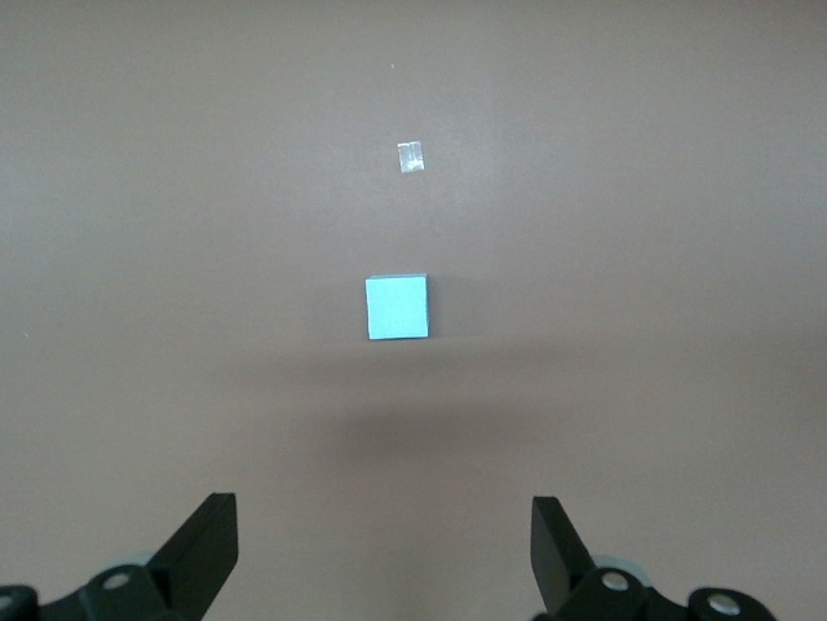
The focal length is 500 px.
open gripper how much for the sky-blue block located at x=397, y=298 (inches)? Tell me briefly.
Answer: The breadth of the sky-blue block located at x=397, y=298 is about 2.3 in.
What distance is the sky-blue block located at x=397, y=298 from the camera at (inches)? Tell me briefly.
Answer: The distance from the camera to the sky-blue block located at x=397, y=298 is 19.3 in.
